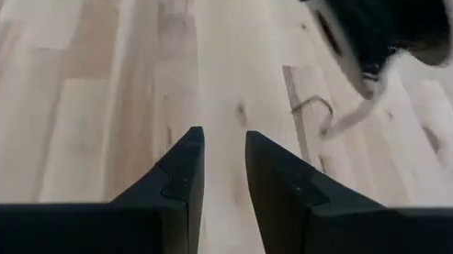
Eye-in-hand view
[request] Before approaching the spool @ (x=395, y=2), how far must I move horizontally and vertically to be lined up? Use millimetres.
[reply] 70 millimetres to the right / 47 millimetres up
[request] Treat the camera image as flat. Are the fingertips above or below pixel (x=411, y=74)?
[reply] below
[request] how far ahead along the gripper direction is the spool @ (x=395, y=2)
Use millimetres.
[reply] 30 millimetres
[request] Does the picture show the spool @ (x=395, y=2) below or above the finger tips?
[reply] above
